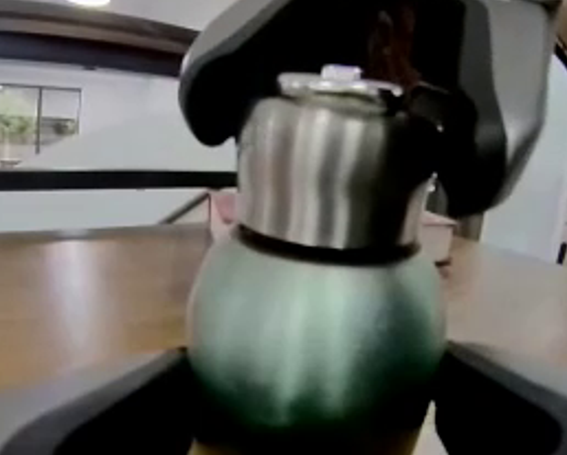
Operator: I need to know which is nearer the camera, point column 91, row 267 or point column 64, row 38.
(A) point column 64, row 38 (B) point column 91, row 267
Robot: (B)
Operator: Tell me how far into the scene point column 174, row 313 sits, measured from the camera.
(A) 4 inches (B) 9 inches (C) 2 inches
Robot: (B)
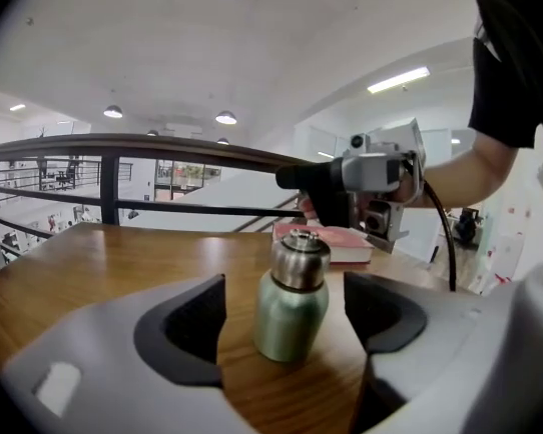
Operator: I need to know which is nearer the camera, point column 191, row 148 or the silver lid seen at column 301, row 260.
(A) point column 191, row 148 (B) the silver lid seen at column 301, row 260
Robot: (B)
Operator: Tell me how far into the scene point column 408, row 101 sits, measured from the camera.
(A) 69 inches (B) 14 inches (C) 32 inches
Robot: (A)
